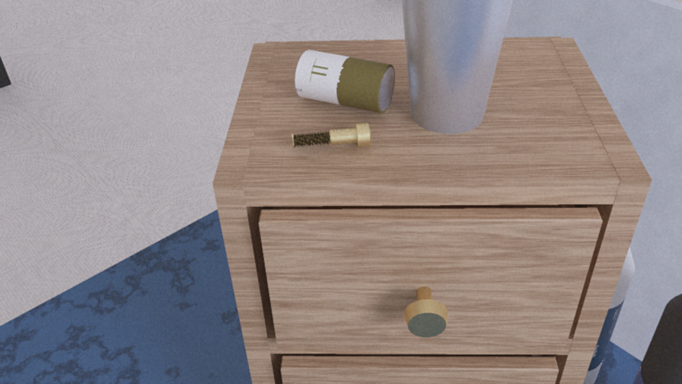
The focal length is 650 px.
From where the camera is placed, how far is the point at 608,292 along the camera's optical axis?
0.437m

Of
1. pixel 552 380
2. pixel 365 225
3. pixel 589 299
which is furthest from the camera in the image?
pixel 552 380

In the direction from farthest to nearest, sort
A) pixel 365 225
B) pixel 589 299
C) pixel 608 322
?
pixel 608 322 → pixel 589 299 → pixel 365 225

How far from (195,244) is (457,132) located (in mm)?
674

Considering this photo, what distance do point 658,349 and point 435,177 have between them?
33.7 cm

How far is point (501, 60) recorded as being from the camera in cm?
49.6

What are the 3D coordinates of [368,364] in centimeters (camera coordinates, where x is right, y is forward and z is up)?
(2.1, 48.2, -12.8)

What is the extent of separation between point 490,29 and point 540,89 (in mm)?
106

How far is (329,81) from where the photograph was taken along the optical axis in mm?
433

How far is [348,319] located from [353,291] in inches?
1.12

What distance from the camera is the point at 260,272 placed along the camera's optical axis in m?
0.451

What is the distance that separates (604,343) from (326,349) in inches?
16.32

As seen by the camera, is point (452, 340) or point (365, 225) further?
point (452, 340)

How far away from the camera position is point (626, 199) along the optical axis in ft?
1.268

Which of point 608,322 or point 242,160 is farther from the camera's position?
point 608,322

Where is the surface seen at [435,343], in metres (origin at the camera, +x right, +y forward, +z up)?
(0.066, 0.458, -0.106)

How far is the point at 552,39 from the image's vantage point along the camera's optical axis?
0.520m

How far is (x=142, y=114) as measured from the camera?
2717mm

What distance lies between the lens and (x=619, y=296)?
68.5 cm

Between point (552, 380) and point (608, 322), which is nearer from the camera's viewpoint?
point (552, 380)

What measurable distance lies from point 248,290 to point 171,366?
0.446 m

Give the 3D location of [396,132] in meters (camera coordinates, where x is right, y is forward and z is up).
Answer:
(0.037, 0.425, 0.039)

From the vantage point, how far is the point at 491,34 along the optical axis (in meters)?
0.376
